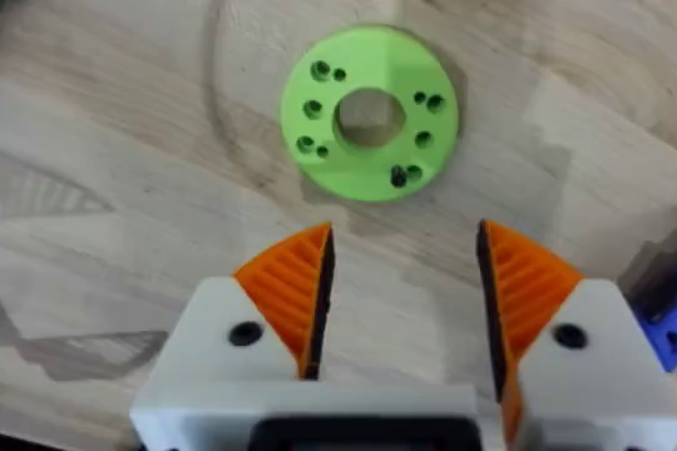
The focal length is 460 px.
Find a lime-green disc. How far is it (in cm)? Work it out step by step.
Position in the image: (366, 58)
Edges: (307, 52), (432, 177)
Apparent size = sqrt((432 - 307)^2 + (177 - 52)^2) = 177 px
True size: about 8.8 cm
Depth = focal length * true size / apparent size = 460 * 8.8 / 177 = 22.9 cm
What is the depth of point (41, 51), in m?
0.227
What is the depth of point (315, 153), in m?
0.237
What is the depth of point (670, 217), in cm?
28.5
